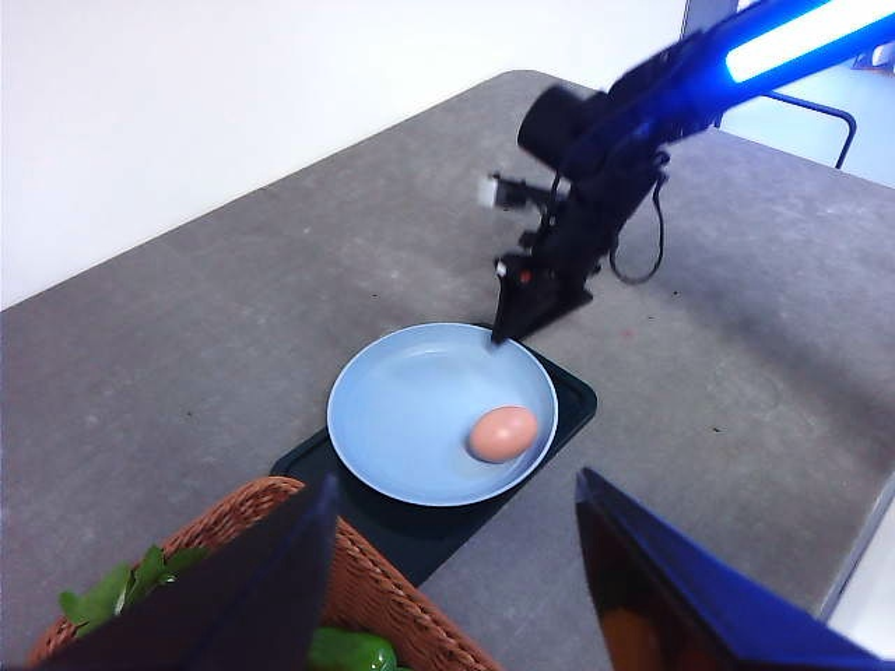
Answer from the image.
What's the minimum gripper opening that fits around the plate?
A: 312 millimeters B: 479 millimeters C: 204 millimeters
C
